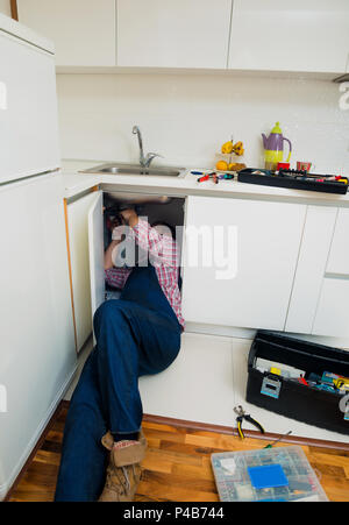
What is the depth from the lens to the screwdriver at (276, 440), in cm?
133.8
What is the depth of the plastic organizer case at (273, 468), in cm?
114.7
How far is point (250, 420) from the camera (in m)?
1.409
